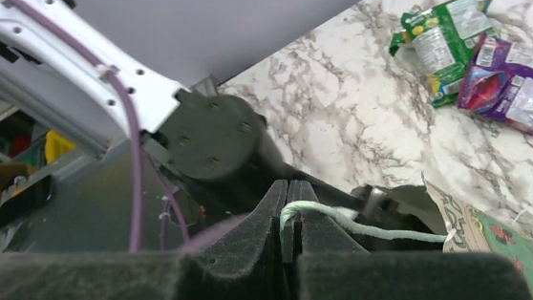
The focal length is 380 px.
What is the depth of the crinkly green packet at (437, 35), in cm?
56.3
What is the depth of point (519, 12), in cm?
61.1
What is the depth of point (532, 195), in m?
0.449
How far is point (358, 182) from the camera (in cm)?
55.0
